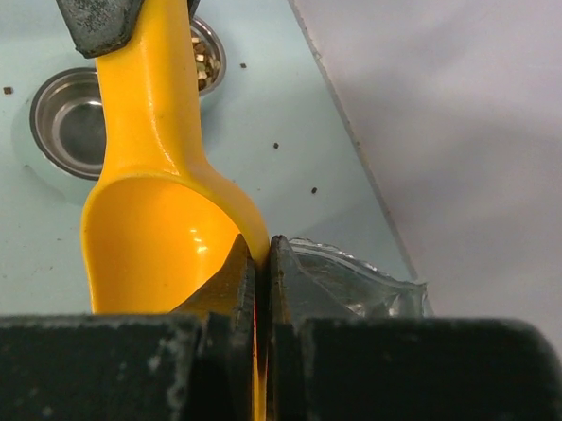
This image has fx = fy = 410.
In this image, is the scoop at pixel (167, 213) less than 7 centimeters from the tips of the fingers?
yes

